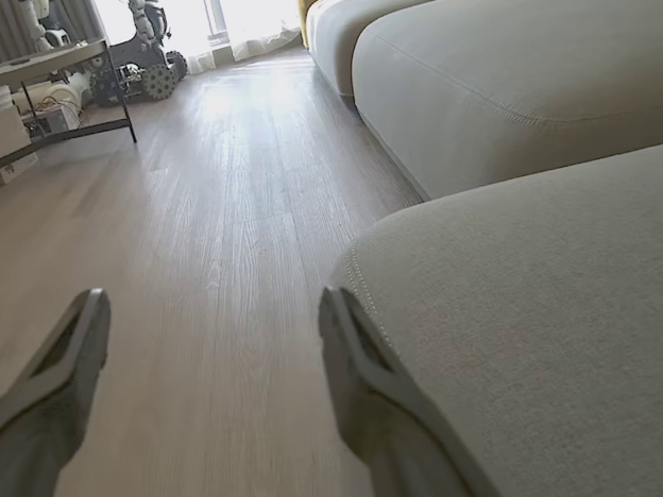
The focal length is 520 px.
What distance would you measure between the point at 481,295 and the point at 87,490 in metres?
0.636

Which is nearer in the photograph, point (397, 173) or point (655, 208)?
point (655, 208)

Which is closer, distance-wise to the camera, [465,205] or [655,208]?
[655,208]

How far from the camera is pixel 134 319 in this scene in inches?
42.85

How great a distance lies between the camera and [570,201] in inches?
18.15

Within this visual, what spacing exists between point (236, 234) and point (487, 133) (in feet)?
2.368

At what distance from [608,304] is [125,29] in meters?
4.072

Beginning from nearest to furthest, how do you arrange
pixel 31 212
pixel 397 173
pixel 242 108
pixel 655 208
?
pixel 655 208
pixel 397 173
pixel 31 212
pixel 242 108

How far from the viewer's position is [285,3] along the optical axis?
3.874m

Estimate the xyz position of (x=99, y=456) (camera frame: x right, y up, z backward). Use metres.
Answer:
(-0.349, -0.319, -0.774)

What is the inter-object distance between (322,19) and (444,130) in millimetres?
1515

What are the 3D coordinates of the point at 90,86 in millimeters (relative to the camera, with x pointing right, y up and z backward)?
(-1698, 1158, -3521)

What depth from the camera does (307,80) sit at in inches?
108.91

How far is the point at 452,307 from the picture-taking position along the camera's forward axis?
39.3 cm

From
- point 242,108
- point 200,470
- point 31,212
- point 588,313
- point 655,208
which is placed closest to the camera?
point 588,313

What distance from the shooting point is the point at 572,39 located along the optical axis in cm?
90.7

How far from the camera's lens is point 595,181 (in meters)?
0.482

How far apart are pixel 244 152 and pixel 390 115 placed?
2.476 feet

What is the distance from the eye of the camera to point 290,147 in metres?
1.893

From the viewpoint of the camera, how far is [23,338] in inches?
42.97

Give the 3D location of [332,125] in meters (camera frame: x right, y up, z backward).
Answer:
(-0.001, 0.450, -2.001)

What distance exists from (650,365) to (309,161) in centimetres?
146.2

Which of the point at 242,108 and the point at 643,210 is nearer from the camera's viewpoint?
the point at 643,210
